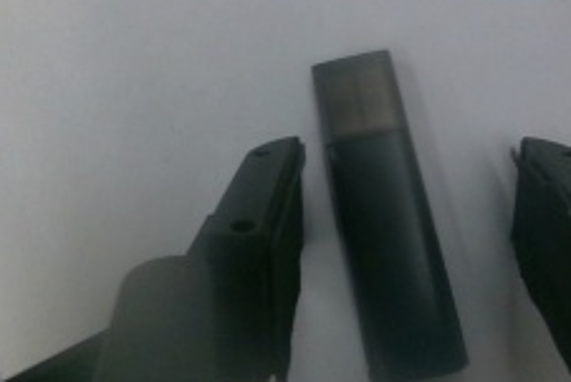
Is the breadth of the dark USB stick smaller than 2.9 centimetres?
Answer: yes
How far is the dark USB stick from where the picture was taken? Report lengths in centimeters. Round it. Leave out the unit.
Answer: 10
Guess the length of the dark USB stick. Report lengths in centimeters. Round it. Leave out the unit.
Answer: 6
